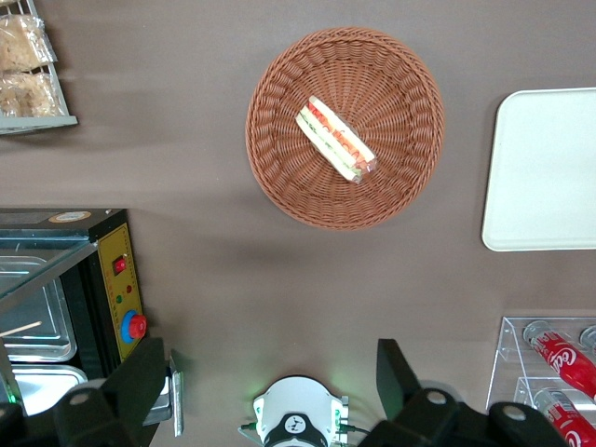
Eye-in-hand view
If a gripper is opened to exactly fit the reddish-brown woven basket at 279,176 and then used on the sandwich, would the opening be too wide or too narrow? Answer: Too wide
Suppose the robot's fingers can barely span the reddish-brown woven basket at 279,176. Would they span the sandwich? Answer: Yes
